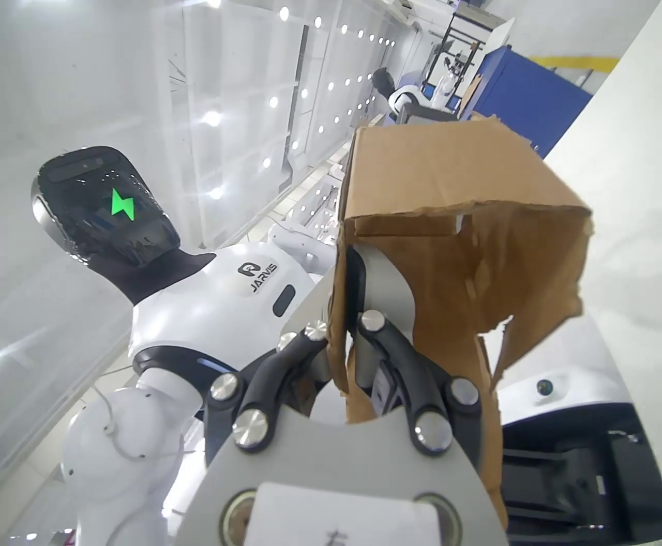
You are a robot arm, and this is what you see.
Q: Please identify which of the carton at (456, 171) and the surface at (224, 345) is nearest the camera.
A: The carton at (456, 171)
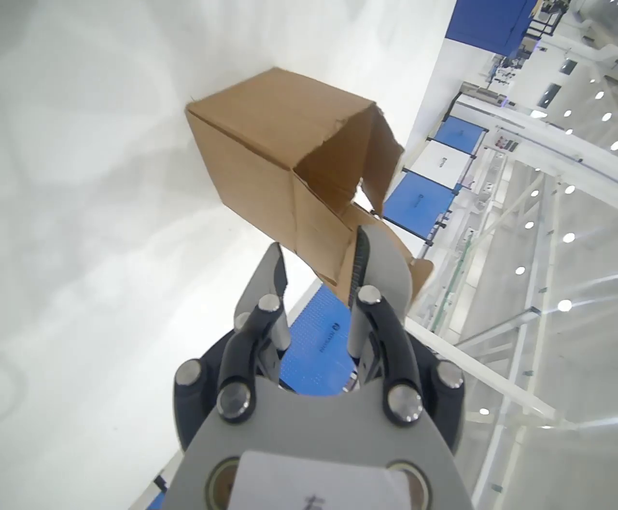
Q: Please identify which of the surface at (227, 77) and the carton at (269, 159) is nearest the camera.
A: The carton at (269, 159)
